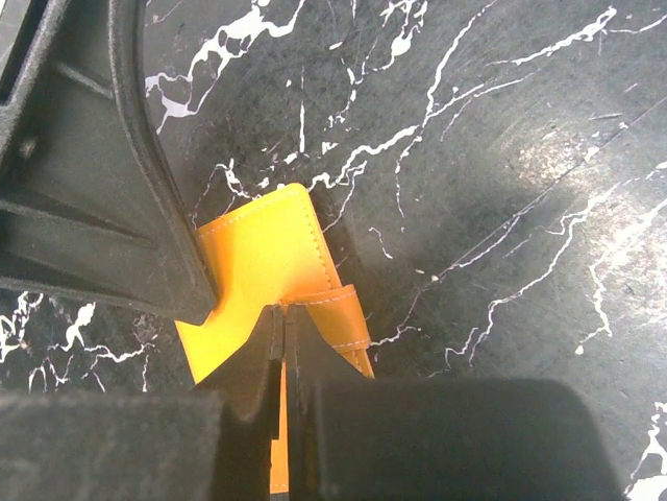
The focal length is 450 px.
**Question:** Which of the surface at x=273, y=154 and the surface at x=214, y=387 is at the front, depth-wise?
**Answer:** the surface at x=214, y=387

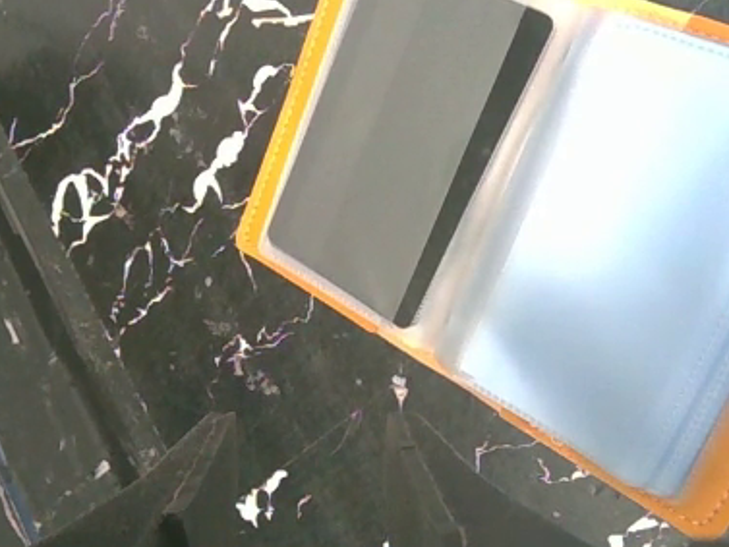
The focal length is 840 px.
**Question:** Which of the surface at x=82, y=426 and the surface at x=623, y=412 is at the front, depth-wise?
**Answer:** the surface at x=623, y=412

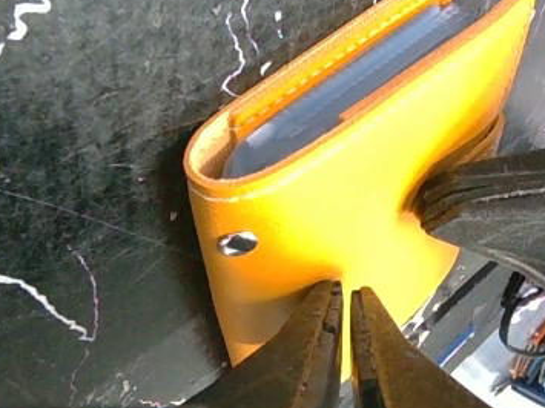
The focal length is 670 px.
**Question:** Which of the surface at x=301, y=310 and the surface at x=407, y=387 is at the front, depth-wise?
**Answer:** the surface at x=407, y=387

